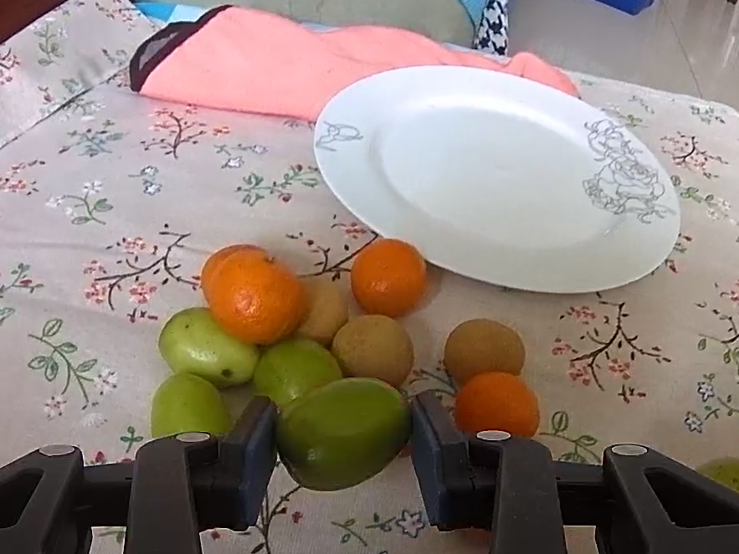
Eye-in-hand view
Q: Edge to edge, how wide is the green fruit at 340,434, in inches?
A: 1.2 inches.
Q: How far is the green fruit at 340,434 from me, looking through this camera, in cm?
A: 13.3 centimeters.
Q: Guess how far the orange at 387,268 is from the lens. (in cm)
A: 24.7 centimeters.
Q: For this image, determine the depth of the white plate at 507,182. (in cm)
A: 32.9 centimeters.
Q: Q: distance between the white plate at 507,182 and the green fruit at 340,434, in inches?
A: 9.0 inches.
